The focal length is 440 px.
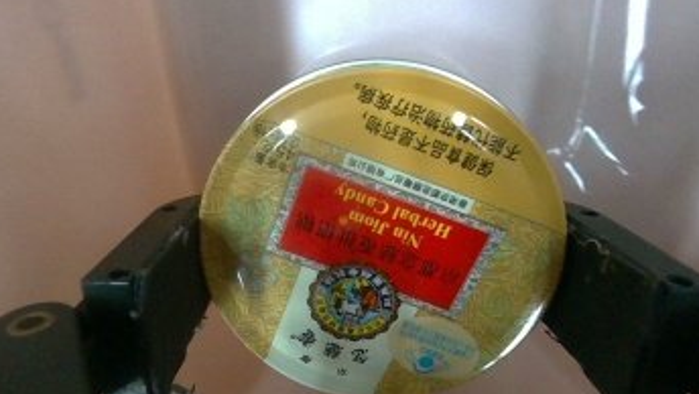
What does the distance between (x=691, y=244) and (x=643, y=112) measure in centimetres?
4.2

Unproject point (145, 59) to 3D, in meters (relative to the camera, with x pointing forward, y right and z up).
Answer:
(0.115, -0.054, 0.036)

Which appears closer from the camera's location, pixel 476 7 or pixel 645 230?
pixel 476 7

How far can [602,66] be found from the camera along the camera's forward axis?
10.5 cm

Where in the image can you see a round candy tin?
(383,228)

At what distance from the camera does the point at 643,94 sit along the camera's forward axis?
10.7cm

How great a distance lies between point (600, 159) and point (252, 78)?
3.60 inches

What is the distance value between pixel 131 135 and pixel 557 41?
11.4 cm

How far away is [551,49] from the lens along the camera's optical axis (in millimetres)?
105

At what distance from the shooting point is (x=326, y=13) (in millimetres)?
106

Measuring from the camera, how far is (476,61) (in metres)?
0.11

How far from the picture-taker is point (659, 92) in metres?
0.11

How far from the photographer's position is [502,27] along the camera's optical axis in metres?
0.10

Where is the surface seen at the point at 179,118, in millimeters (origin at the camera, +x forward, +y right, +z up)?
(121, -48, 22)

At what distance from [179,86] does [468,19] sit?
0.07 metres

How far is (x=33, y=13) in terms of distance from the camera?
0.365 feet
